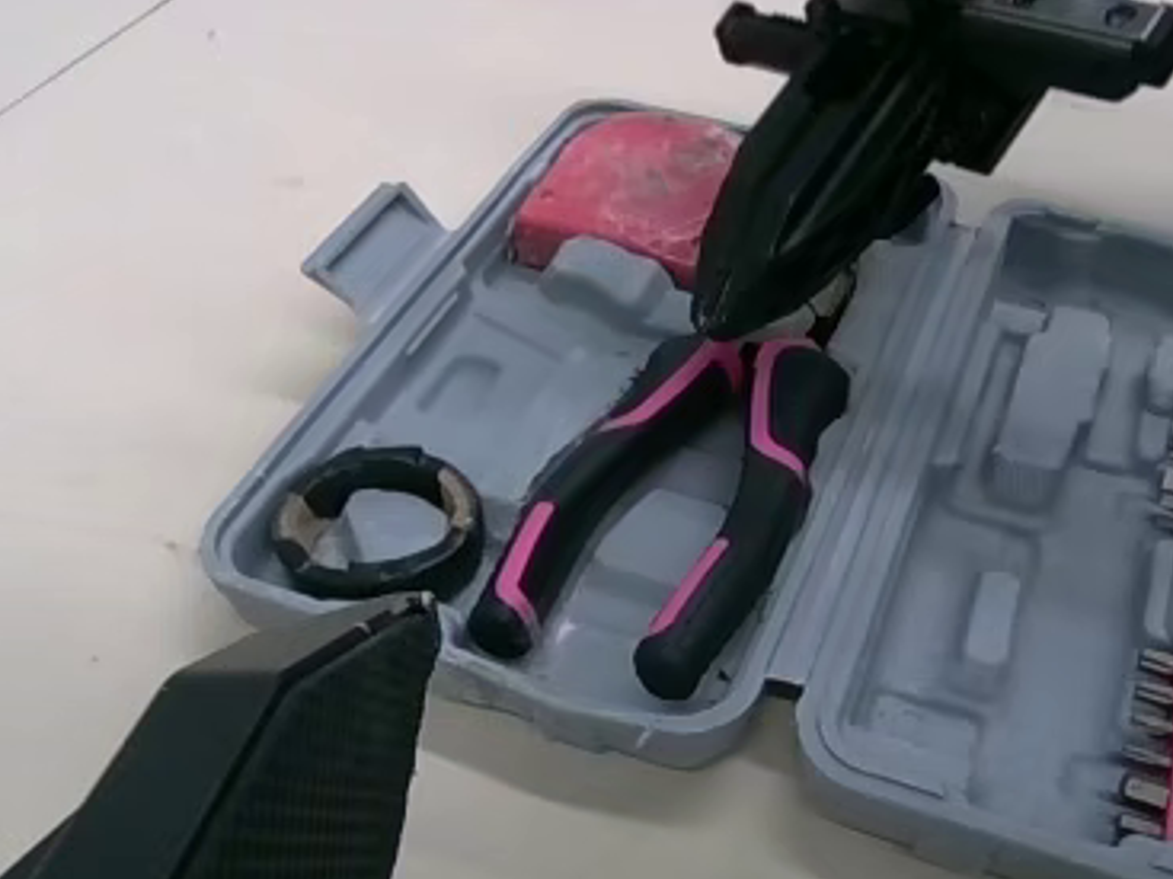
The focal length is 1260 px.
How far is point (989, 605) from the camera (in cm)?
26.2
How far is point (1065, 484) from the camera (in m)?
0.288
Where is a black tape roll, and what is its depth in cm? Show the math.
Pixel: (397, 471)
Edge pixels: (273, 524), (481, 524)
Apparent size = 481 − 273 = 208 px
Real size ≈ 4.3 cm
Distance from the camera = focal length × real size / apparent size = 1260 × 4.3 / 208 = 26.0 cm
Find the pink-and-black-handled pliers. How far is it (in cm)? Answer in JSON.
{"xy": [787, 391], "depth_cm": 28.6}
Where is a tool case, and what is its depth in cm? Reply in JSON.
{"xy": [979, 576], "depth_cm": 26.9}
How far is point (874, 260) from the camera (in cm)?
33.5
